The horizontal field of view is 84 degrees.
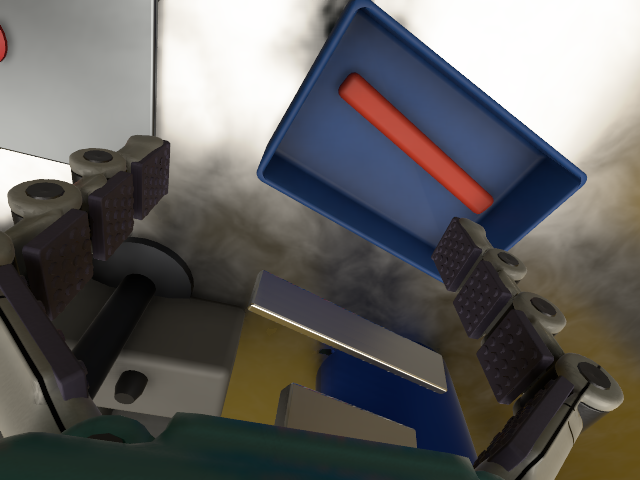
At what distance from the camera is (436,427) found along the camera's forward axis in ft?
1.220

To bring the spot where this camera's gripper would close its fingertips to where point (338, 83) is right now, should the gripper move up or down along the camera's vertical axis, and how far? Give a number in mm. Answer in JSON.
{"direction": "up", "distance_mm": 111}

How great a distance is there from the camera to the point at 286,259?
395 mm

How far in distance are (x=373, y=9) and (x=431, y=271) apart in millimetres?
213

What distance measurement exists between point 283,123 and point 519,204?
0.221 meters

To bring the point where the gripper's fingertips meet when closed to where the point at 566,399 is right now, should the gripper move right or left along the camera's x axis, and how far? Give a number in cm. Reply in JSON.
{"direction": "right", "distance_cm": 6.0}

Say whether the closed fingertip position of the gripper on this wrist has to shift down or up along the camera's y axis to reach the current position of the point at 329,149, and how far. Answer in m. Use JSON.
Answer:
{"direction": "up", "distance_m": 0.066}

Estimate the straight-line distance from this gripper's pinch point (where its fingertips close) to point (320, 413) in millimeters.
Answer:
119

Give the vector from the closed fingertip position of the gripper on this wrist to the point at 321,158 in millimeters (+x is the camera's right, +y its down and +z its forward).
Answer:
(4, -59, 175)

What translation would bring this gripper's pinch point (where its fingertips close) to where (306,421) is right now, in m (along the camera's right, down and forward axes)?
(-0.004, 0.110, 0.039)

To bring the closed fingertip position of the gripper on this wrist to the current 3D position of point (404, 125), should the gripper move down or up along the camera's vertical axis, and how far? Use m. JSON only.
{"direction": "up", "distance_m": 0.079}

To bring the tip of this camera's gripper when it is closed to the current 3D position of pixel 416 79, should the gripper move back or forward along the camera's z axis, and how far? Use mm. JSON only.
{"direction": "forward", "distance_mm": 137}

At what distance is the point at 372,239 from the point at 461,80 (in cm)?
13.6

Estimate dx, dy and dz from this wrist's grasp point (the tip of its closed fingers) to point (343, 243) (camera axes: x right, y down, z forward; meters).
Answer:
(0.028, 0.019, 0.233)

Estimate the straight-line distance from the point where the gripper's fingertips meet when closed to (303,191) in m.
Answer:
0.150

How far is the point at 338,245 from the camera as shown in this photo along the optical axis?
383 mm

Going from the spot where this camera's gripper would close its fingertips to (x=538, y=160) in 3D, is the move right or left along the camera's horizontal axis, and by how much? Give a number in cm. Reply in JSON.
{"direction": "right", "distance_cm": 20.0}

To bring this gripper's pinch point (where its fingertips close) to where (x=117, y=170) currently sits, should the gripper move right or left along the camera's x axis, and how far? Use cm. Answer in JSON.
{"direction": "left", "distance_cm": 5.9}

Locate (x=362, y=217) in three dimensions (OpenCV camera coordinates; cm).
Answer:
(3.9, -2.1, 32.8)

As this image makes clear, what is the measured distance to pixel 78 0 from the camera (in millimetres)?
257
